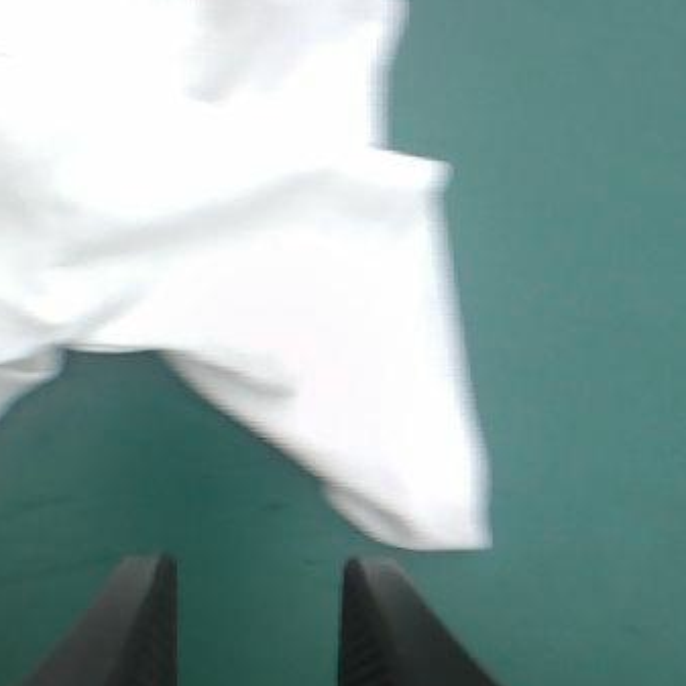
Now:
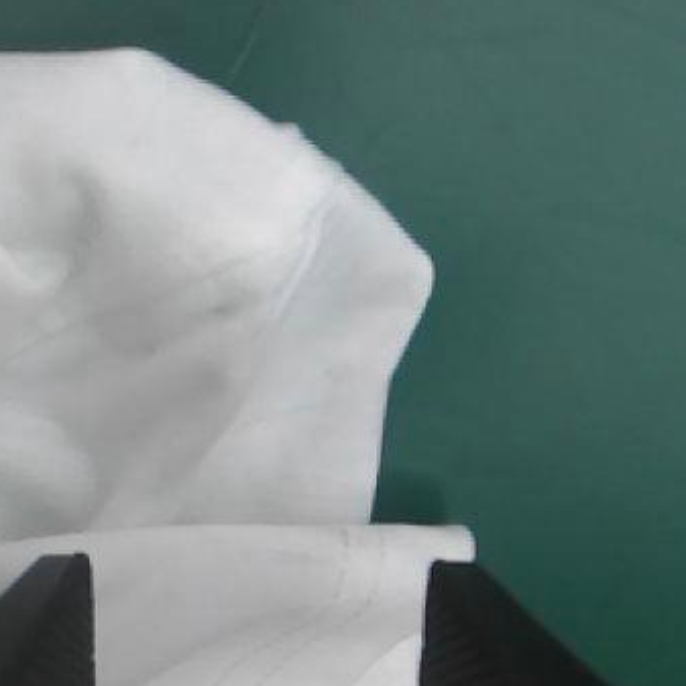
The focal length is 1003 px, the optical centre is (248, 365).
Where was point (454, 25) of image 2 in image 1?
out of view
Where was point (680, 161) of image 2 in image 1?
out of view
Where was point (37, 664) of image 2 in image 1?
on the gripper
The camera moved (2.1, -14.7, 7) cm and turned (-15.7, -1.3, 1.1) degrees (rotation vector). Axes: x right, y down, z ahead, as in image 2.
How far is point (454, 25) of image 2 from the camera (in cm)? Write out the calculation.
Same point in image 1: out of view, so can't triangulate
Depth ≈ 14.8 cm
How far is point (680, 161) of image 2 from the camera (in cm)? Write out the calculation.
Same point in image 1: out of view, so can't triangulate
Depth ≈ 15.6 cm
